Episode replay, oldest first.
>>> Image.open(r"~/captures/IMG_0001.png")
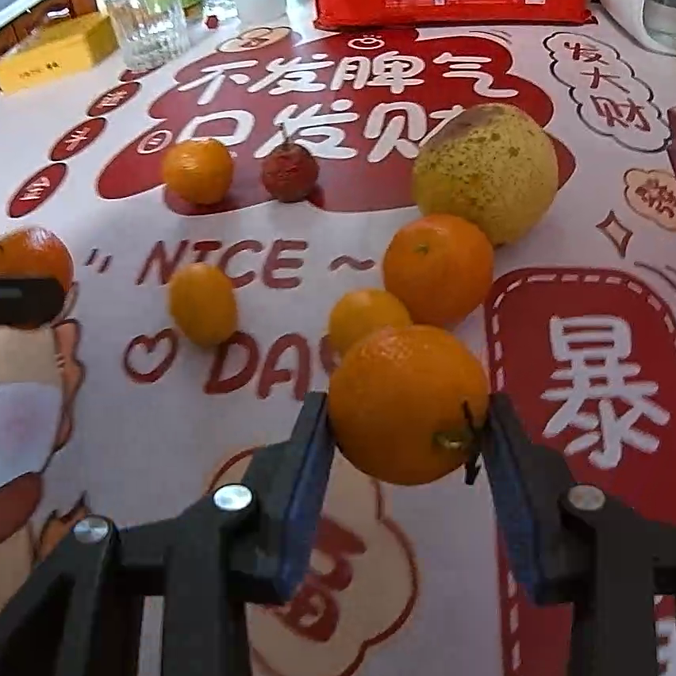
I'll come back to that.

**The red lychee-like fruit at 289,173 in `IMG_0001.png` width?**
Around 3.1 cm.

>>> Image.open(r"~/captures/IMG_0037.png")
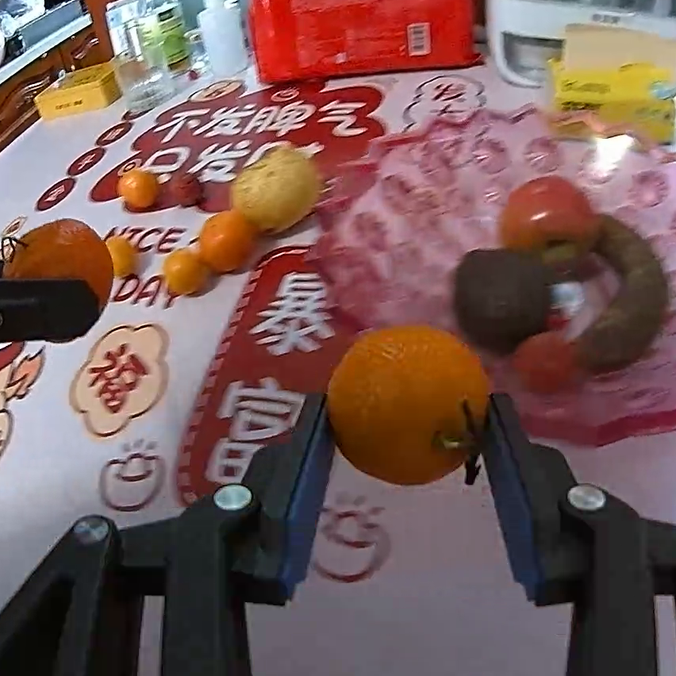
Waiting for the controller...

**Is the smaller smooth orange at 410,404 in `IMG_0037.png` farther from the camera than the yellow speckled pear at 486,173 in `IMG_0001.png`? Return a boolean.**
False

